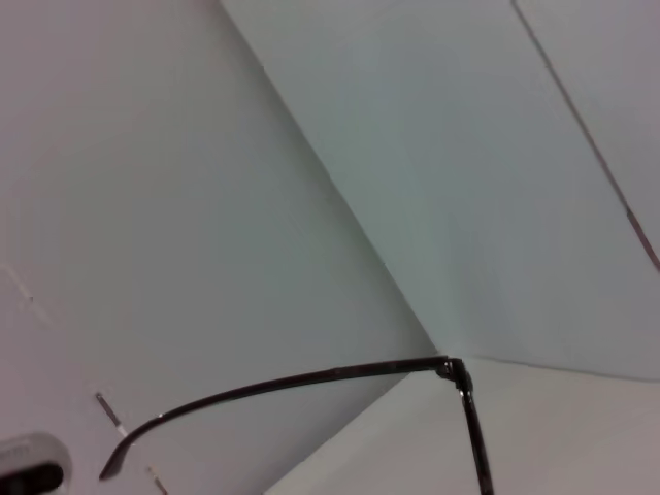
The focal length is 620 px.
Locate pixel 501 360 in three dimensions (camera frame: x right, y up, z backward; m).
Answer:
(0.194, -0.131, -0.740)

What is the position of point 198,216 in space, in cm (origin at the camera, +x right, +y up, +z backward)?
(-16.1, 3.9, -72.9)

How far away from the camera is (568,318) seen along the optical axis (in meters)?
0.61

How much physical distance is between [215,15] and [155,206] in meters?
0.25

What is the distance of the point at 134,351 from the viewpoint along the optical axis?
2.221 ft

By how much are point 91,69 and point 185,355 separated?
0.33 m

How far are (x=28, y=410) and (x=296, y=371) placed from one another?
0.971ft

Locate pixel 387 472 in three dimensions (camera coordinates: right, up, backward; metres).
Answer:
(0.052, -0.230, -0.647)

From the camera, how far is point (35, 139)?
652 millimetres

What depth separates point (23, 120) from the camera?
0.65m

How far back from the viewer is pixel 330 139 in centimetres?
78.1

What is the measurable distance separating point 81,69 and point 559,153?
49.4 cm

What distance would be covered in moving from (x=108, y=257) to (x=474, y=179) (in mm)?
396

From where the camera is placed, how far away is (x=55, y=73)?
26.04 inches

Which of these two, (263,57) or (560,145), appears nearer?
(560,145)

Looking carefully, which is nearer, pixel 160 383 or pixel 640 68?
pixel 640 68

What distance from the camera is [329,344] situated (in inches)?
31.24

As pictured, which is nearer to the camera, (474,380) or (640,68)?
(640,68)

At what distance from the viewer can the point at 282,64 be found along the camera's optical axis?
0.77 meters

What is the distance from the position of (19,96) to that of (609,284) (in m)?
0.60

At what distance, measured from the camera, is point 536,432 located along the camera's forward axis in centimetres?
57.3
